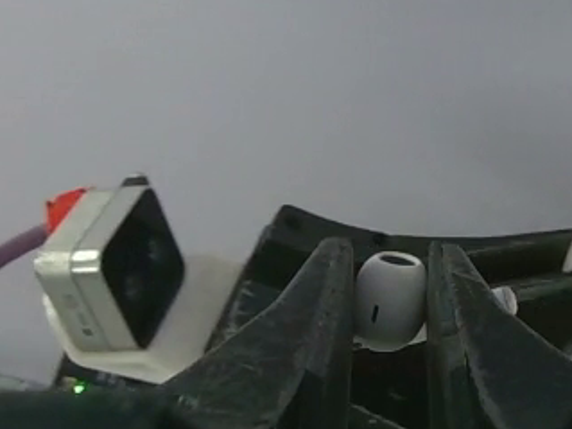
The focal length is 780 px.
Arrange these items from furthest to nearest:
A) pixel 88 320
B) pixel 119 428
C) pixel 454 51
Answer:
pixel 454 51 > pixel 88 320 > pixel 119 428

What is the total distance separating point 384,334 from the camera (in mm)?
143

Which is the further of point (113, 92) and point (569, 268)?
point (113, 92)

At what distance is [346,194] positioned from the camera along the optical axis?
63.3cm

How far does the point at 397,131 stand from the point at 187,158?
165 millimetres

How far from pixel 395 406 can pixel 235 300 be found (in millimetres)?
63

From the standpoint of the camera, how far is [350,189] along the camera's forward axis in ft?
2.064

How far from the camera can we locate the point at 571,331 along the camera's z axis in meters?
0.230

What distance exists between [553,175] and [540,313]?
40.7cm

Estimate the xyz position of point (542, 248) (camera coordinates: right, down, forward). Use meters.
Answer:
(0.083, 0.011, 0.243)

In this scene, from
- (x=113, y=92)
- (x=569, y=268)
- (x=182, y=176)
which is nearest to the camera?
(x=569, y=268)

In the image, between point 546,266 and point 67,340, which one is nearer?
point 546,266

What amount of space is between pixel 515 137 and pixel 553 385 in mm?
542

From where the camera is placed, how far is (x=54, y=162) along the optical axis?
64.1cm

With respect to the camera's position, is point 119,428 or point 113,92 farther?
point 113,92

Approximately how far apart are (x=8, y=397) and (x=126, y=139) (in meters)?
0.599

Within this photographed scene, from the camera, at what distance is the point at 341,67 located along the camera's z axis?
56.8 centimetres

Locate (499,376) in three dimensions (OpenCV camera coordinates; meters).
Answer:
(0.022, 0.017, 0.080)

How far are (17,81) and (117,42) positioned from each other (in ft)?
0.275

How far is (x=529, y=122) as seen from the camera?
582 mm

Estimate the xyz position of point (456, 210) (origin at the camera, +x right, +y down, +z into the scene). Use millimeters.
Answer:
(142, -3, 634)

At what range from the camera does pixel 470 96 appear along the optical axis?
57.3 cm

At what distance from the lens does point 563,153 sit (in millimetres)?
595
